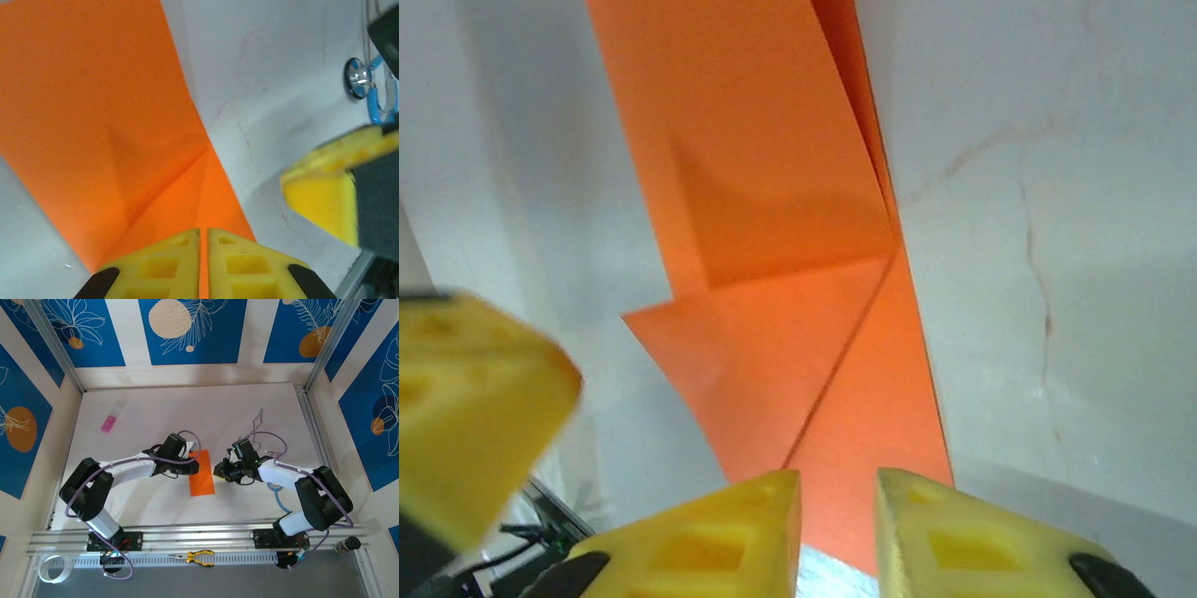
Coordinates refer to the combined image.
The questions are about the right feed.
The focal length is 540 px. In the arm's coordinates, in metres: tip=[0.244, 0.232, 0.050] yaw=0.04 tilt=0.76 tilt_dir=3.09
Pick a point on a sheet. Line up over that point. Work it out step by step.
Sheet: at (765, 181)
Going straight down, the gripper lands at: (957, 405)
Error right in the image ≈ -0.060 m
Error up in the image ≈ 0.042 m
Image right, in the arm's axes = (cos(yaw), sin(yaw)) = (cos(0.04), sin(0.04)) = (0.999, 0.040)
Image up, in the arm's axes = (-sin(yaw), cos(yaw)) = (-0.040, 0.999)
Move = error right × image right + error up × image up = -0.060 × (0.999, 0.040) + 0.042 × (-0.040, 0.999) = (-0.062, 0.040) m
New position = tip + move = (0.244, 0.232) + (-0.062, 0.040) = (0.182, 0.272) m
Distance to move = √((-0.062)² + 0.040²) = 0.074 m
Lined up before the move (within 0.02 m)? 0.074 ≥ 0.02, so no
